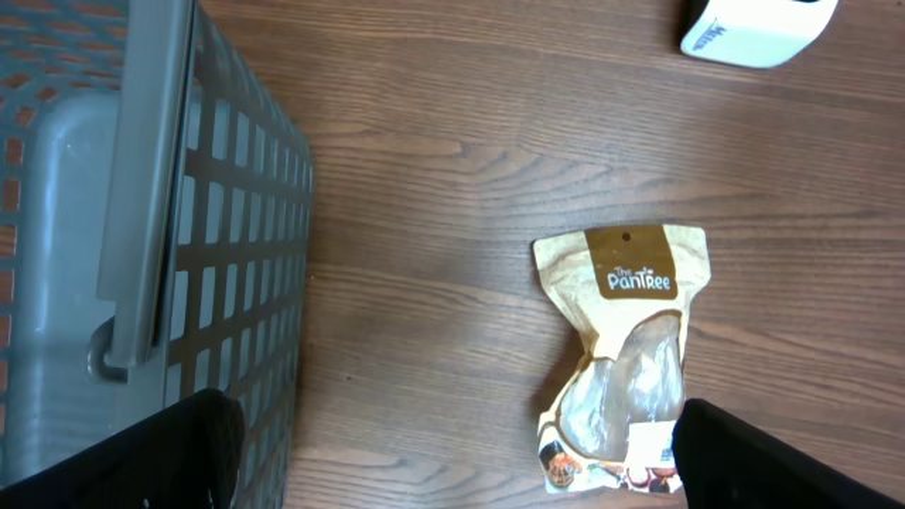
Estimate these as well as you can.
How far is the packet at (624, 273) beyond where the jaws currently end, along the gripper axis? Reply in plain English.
Approximately 26.1 centimetres.
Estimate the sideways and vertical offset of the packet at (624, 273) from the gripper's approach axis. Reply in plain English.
The gripper should go 13.9 centimetres right and 10.6 centimetres down.
